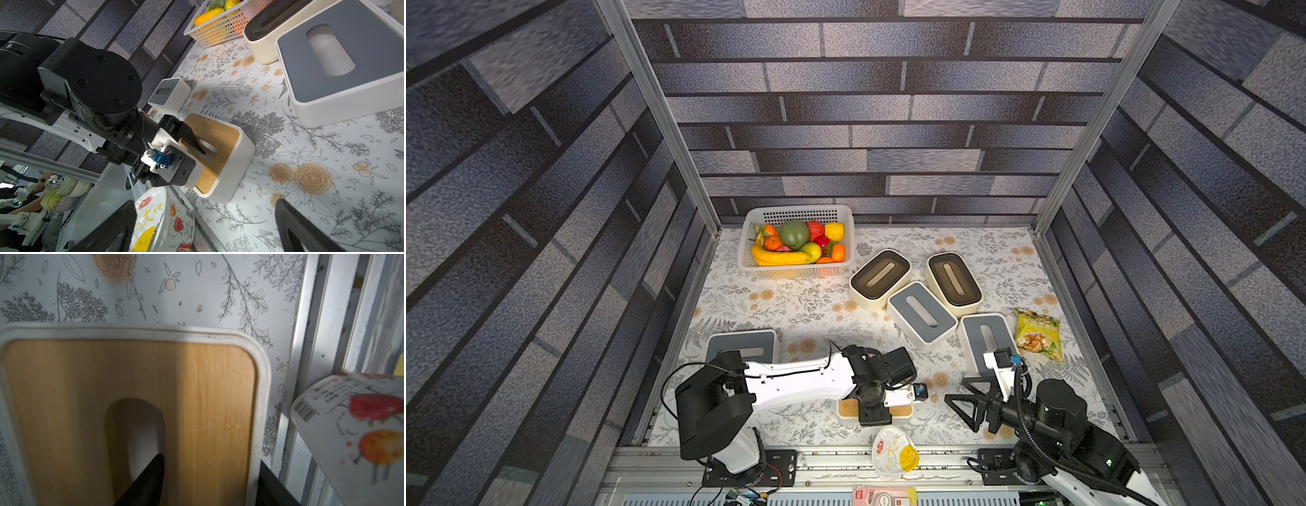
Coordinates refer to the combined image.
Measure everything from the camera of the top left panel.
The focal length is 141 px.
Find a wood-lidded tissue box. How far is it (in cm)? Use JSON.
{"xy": [221, 133], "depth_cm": 25.7}
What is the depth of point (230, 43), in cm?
51.9
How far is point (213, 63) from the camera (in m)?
0.524
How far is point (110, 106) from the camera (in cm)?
12.6
